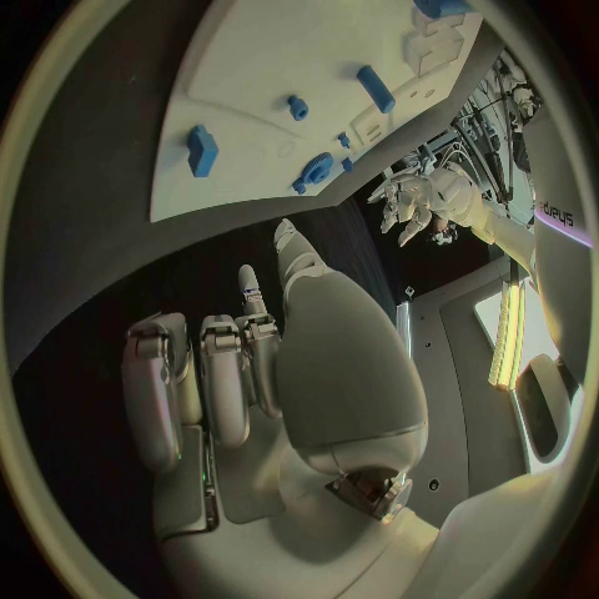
Operator: depth from camera for the surface at [217, 181]
Roughly is fine. Answer in a sentence.
Robot: Relative to the camera, the surface at [217, 181] sits at a depth of 15 centimetres.
Operator: i need the depth for the surface at [250, 175]
Roughly is fine. Answer in a sentence.
Robot: The surface at [250, 175] is at a depth of 18 centimetres.
Operator: Range to the surface at [297, 182]? Roughly is fine. Answer in a sentence.
Robot: The distance between the lens and the surface at [297, 182] is 27 centimetres.
Operator: Now determine: the surface at [175, 150] or the surface at [187, 205], which is farther from the camera? Answer in a sentence.
Robot: Looking at the surface at [175, 150] and the surface at [187, 205], the one further back is the surface at [187, 205].
Operator: Does the surface at [275, 167] or the surface at [194, 150] sit farther from the camera? Answer in a sentence.
Robot: Out of the surface at [275, 167] and the surface at [194, 150], the one further from the camera is the surface at [275, 167].
Operator: what's the real distance the surface at [297, 182] to the surface at [194, 150]
Roughly is fine. Answer in a sentence.
Robot: Between the surface at [297, 182] and the surface at [194, 150], the distance is 21 centimetres.
